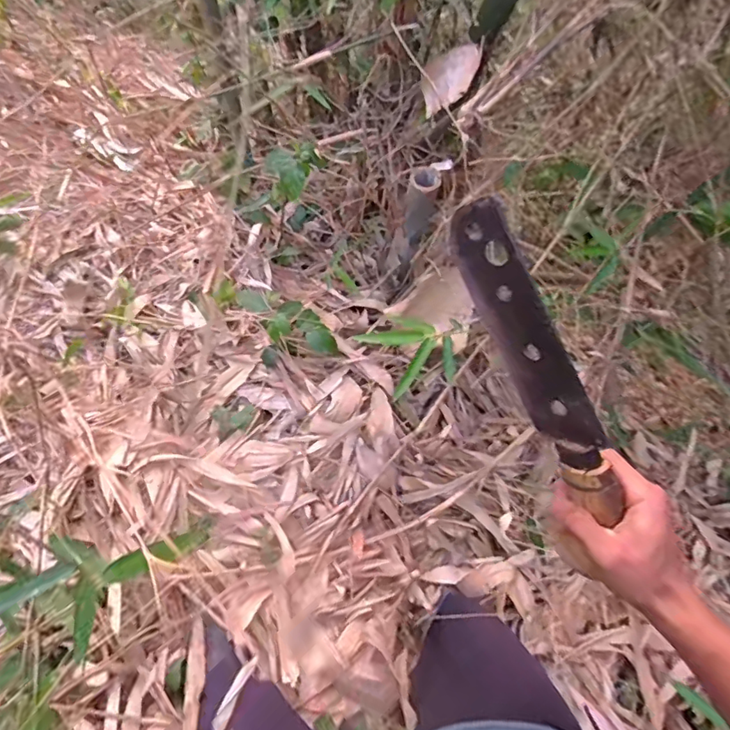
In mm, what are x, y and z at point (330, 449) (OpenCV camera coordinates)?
(-96, 205, 1308)

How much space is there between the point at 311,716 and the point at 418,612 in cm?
32.8

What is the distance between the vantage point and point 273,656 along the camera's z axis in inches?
47.45

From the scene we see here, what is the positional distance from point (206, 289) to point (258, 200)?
0.540 metres

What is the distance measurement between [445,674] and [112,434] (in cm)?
94.3

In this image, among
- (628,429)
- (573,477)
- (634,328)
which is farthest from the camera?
(628,429)

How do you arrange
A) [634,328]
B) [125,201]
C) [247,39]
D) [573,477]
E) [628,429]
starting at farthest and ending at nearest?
[628,429]
[125,201]
[247,39]
[634,328]
[573,477]

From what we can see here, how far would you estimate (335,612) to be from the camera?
49.18 inches

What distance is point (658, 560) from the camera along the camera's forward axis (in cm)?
44.2

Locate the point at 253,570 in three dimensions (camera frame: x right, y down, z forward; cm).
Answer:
(-27.5, 48.3, 125.5)

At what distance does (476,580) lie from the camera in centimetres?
139.9

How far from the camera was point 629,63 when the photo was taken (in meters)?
1.363

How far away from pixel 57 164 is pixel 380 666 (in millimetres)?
1815

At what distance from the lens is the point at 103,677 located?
114.1 cm

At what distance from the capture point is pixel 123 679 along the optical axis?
3.794 ft

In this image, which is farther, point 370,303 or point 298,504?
point 370,303

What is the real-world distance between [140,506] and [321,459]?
46.0 centimetres

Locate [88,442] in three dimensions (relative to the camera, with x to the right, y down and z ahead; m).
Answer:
(-0.720, 0.197, 1.269)

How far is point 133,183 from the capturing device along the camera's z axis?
1.867 meters

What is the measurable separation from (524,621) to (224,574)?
71.4 centimetres

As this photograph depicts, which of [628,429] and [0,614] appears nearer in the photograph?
[0,614]

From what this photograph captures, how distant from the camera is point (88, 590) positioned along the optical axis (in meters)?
1.171
